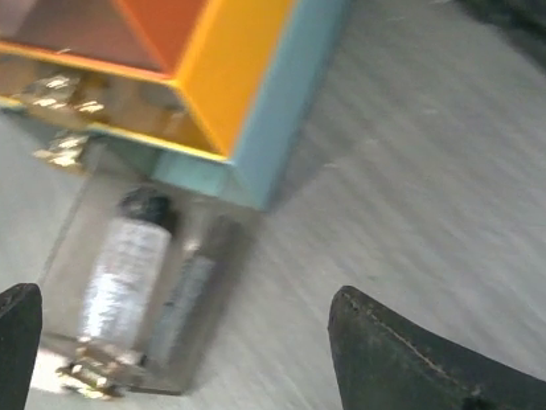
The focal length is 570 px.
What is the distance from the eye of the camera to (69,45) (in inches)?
8.30

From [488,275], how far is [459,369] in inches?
8.99

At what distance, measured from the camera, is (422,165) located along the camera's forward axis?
33.4 cm

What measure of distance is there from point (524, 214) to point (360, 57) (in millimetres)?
134

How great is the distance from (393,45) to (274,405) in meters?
0.224

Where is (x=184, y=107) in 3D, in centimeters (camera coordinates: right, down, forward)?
(-3.6, -3.9, 22.8)

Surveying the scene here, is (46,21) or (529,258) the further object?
(529,258)

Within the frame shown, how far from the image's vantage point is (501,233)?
0.311 metres

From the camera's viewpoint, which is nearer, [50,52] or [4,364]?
[4,364]

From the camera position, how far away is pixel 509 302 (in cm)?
29.8

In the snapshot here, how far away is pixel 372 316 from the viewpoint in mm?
119

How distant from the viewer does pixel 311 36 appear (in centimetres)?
32.6

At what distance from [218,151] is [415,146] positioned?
128 mm

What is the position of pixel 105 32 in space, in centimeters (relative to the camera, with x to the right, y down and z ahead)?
(-5.7, -5.8, 18.9)

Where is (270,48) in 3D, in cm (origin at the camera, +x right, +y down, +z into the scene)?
(-0.2, -7.4, 27.6)

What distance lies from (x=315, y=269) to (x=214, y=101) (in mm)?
127

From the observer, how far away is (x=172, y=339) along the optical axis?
1.020 feet

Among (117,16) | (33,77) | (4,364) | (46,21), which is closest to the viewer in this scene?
(4,364)

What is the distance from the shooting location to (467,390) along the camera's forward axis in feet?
0.269

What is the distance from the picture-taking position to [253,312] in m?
0.324

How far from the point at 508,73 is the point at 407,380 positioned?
0.934 ft

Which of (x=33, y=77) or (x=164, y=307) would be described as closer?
(x=33, y=77)

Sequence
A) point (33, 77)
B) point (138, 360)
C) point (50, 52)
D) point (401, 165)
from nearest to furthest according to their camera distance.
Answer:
point (50, 52), point (33, 77), point (138, 360), point (401, 165)
